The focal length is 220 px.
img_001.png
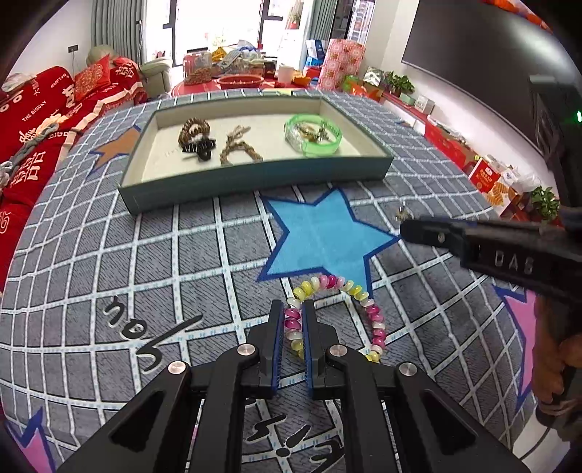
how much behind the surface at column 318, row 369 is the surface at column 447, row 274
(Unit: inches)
4.5 inches.
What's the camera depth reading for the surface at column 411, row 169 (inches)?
11.5 inches.
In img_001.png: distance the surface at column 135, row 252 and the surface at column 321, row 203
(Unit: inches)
6.9 inches.
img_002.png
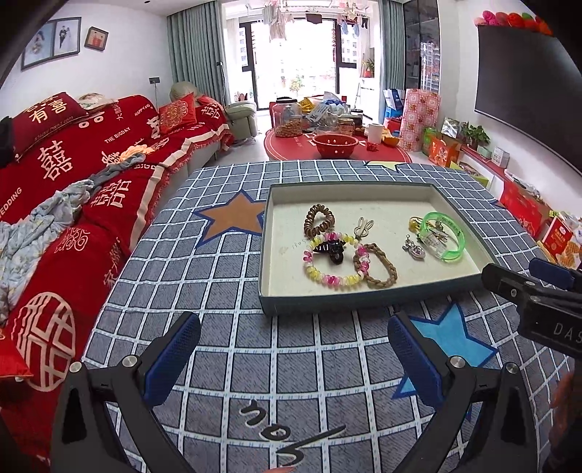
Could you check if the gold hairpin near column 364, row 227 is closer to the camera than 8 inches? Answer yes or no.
No.
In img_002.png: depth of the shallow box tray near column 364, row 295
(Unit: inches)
7.5 inches.
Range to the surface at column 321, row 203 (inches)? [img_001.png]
8.4 inches.
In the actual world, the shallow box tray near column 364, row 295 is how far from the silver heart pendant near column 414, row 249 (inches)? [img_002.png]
4.8 inches.
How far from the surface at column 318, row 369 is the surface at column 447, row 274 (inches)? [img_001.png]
7.3 inches.
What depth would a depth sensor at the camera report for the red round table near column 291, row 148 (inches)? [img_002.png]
37.5 inches.
